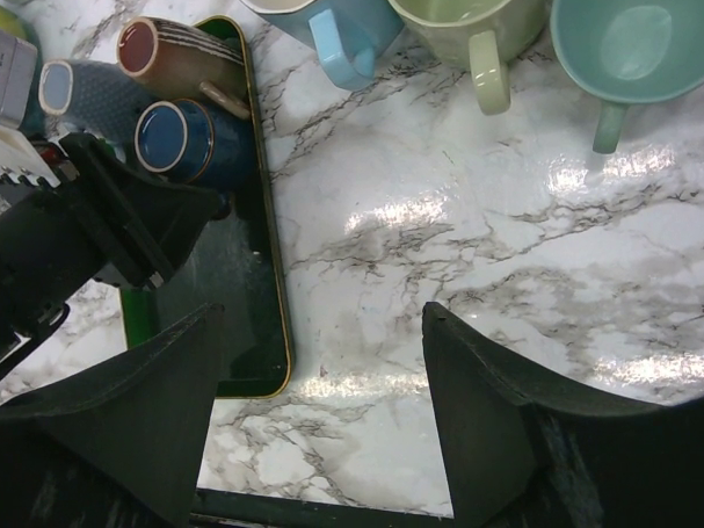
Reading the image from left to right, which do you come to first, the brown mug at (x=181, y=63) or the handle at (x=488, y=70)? the brown mug
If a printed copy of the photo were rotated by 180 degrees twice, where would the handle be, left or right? right
